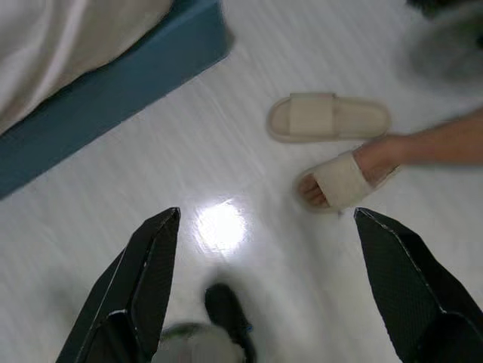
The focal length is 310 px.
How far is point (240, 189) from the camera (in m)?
0.64
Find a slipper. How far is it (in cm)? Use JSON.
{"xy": [303, 117], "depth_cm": 62.3}
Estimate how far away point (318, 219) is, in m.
0.62
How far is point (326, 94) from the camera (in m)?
0.65
